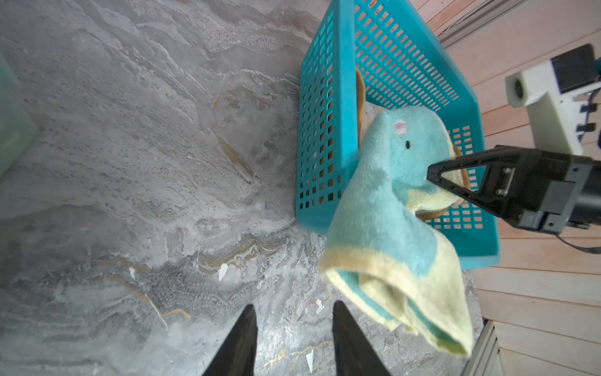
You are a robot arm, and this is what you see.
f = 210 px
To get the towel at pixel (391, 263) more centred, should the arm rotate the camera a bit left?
No
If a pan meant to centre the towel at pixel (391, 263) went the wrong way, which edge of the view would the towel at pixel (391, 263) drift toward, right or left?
Right
